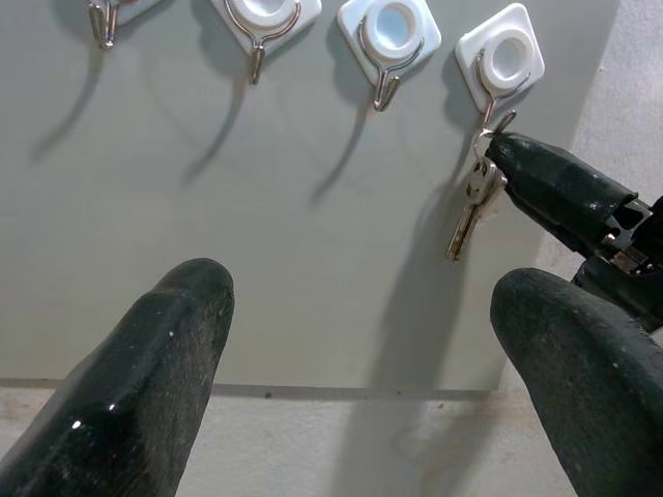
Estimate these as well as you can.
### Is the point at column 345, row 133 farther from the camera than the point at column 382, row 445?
no

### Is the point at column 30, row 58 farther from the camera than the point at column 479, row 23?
no

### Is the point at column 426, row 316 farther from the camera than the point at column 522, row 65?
yes

